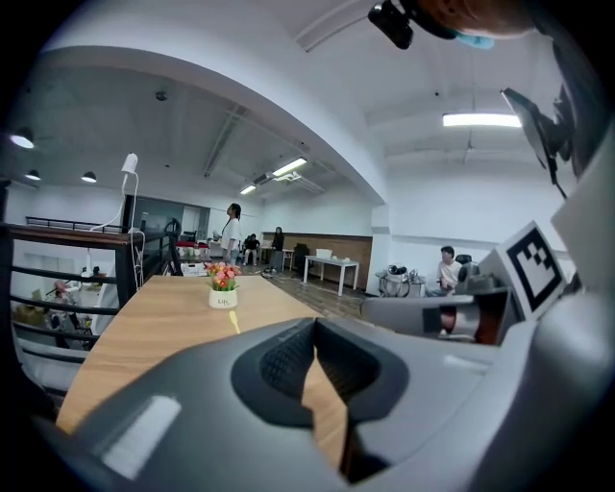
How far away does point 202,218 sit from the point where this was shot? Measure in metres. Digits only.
4.51
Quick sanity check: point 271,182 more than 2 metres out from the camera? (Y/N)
Y.
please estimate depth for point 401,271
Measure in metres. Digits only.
1.78
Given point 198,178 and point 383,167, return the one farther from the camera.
point 198,178
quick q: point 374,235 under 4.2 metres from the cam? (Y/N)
Y.
